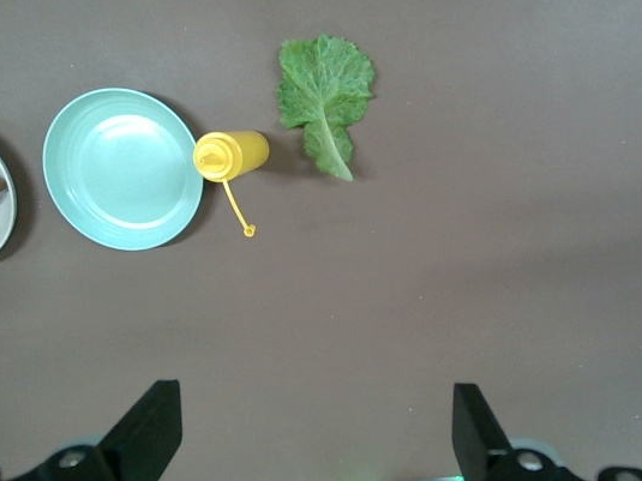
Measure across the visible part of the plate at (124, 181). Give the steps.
Actual size: about 19.7 cm
Edges: (106, 89), (137, 249)
Apparent size = sqrt((137 - 106)^2 + (249 - 89)^2) = 163 px
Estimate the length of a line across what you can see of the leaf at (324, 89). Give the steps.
Actual size: about 15.4 cm
Edges: (320, 169), (328, 36)
Apparent size = sqrt((328 - 320)^2 + (169 - 36)^2) = 133 px
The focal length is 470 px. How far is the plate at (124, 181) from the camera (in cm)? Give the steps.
Depth = focal length * actual size / apparent size = 470 * 19.7 / 163 = 56.8 cm
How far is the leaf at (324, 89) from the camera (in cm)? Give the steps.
Depth = focal length * actual size / apparent size = 470 * 15.4 / 133 = 54.4 cm
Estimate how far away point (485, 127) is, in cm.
56.3
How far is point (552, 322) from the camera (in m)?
0.618
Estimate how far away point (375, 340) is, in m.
0.631
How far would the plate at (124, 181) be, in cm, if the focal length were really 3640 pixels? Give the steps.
Depth = focal length * actual size / apparent size = 3640 * 19.7 / 163 = 439.9 cm
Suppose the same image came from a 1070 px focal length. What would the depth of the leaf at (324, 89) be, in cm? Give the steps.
Depth = focal length * actual size / apparent size = 1070 * 15.4 / 133 = 123.9 cm
